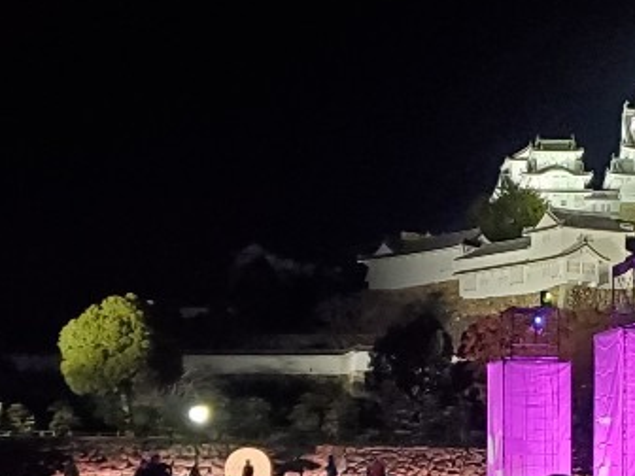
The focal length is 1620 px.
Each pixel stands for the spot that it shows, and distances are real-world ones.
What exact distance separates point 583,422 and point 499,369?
1119 cm

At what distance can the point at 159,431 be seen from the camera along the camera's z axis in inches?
2176

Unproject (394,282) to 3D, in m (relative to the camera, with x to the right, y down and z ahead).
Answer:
(3.46, 1.99, 72.64)

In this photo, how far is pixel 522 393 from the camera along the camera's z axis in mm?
28719

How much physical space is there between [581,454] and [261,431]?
52.3ft

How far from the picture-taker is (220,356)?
62590 millimetres

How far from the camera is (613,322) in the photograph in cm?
2694

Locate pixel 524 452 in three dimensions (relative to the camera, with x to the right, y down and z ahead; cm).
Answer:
(374, 389, 2899)

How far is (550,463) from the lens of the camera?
2850cm

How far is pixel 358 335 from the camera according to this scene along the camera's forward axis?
65.4 m

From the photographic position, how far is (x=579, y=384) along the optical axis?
4330cm

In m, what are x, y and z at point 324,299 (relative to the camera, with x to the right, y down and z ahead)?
(0.38, 2.95, 78.02)

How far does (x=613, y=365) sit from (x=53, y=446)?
2543 centimetres

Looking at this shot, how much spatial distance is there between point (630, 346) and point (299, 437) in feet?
83.0

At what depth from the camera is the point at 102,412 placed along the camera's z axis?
5981cm

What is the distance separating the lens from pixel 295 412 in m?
54.3
